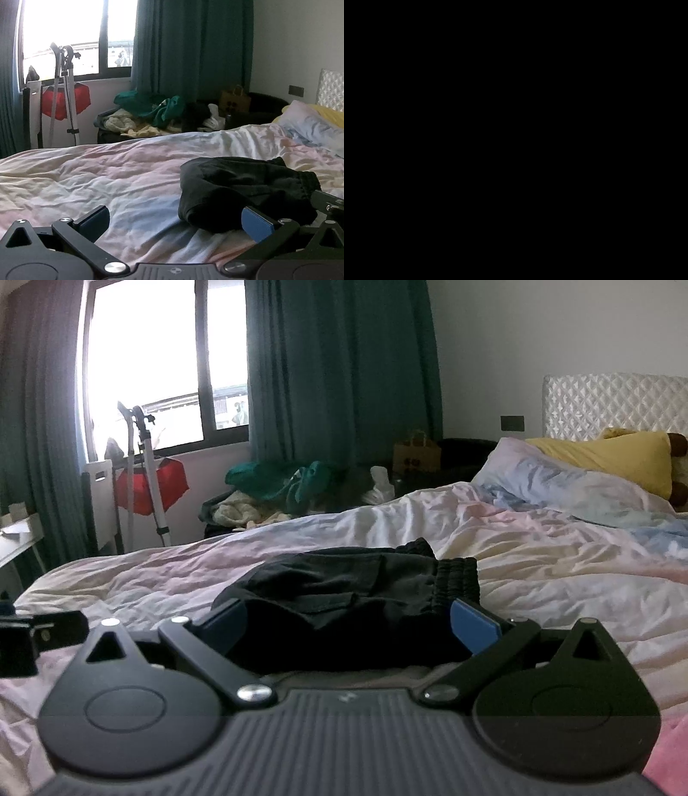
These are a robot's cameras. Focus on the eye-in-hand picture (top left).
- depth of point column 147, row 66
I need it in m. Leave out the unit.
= 1.818
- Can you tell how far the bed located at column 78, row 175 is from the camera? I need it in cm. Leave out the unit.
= 57.1
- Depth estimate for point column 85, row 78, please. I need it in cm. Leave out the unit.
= 183.6
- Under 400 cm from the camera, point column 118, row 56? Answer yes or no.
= yes
